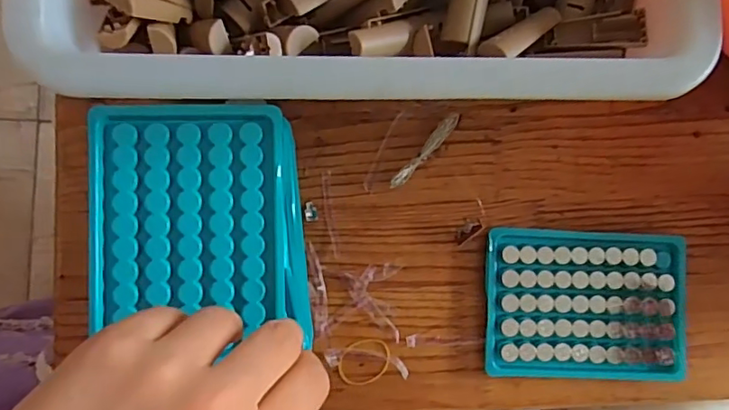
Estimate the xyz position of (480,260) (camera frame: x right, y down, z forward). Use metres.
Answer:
(0.077, 0.037, 0.368)

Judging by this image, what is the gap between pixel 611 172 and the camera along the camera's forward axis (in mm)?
383

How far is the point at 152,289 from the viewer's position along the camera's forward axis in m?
0.28

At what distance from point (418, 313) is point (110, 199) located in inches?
7.82

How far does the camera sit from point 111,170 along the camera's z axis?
0.28 m

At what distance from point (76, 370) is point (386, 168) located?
0.792ft

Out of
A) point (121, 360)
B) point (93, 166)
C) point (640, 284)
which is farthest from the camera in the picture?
point (640, 284)

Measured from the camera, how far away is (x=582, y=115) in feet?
1.26

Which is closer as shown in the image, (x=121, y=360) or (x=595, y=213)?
(x=121, y=360)

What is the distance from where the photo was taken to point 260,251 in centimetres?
28.6

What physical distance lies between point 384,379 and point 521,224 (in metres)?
0.14

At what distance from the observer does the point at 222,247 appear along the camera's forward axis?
0.935 ft

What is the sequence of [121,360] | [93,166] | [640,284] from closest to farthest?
[121,360] → [93,166] → [640,284]

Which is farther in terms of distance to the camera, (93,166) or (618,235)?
(618,235)

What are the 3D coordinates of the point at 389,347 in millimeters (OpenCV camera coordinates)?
(16, 93, 361)

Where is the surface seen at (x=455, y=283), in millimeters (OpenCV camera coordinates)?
(61, 52, 370)

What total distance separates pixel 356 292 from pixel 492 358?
0.319 ft

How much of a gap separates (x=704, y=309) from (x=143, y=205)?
1.208ft

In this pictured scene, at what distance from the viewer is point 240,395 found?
17.8 cm

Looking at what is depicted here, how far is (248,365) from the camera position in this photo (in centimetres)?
18.7

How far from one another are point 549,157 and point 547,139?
0.01 meters

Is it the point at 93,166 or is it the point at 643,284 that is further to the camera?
the point at 643,284

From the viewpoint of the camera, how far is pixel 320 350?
1.164ft
